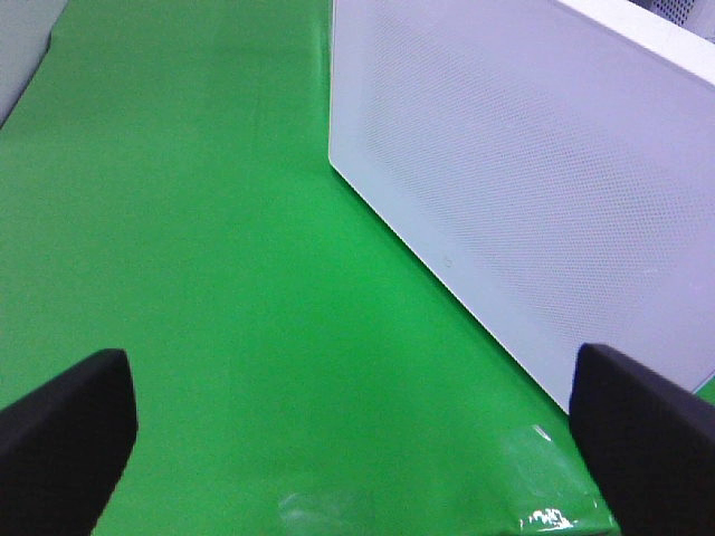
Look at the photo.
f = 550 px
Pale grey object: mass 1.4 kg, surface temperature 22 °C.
Range to the spot at pixel (494, 472) in cm? Return JSON. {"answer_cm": 36.2}
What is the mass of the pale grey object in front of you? The pale grey object has a mass of 1.4 kg.
Depth to the point seen at (525, 190), please. Report lengths in cm. Return JSON. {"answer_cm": 34.1}
Report the depth value at the spot at pixel (523, 484). Report lengths in cm. Return JSON. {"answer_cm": 35.9}
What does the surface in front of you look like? It is a plain, bright green surface with a slight sheen.
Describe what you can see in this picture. A large pale grey, box-like object with a finely dotted face stands on a bright green surface, with two dark gripper fingers reaching in from the lower corners.
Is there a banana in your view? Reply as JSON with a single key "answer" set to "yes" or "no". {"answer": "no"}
